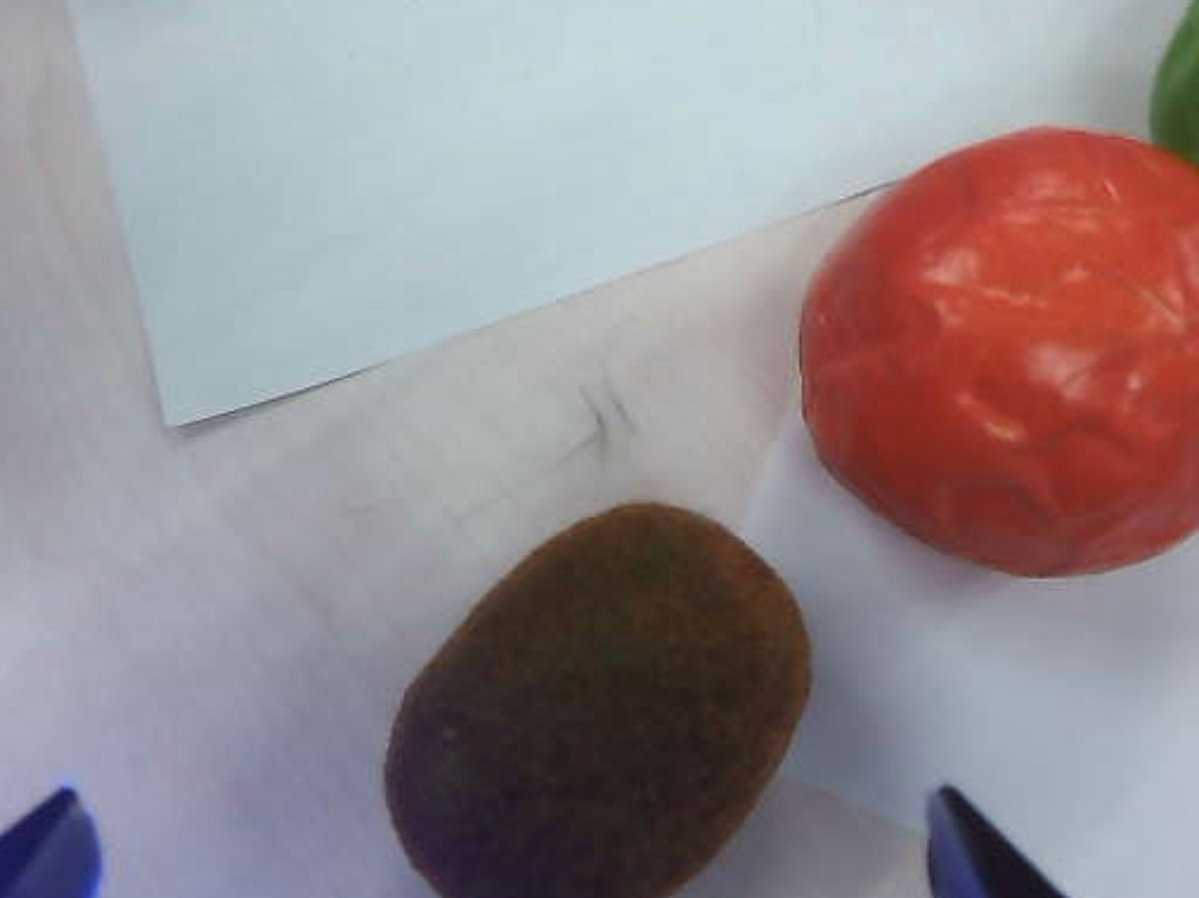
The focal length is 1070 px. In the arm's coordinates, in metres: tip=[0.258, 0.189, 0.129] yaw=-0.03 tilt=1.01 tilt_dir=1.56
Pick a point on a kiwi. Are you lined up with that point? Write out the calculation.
Kiwi: at (597, 729)
Where the gripper would land, going straight down: (550, 841)
Error right in the picture ≈ 0.007 m
Error up in the picture ≈ 0.014 m
Picture right, in the arm's axes = (cos(yaw), sin(yaw)) = (cos(-0.03), sin(-0.03)) = (1.000, -0.030)
Picture up, in the arm's axes = (-sin(yaw), cos(yaw)) = (0.030, 1.000)
Move = error right × picture right + error up × picture up = 0.007 × (1.000, -0.030) + 0.014 × (0.030, 1.000) = (0.007, 0.014) m
New position = tip + move = (0.258, 0.189) + (0.007, 0.014) = (0.265, 0.203) m
Length of the move = √(0.007² + 0.014²) = 0.016 m
Lined up (within 0.02 m)? 0.016 < 0.02, so yes
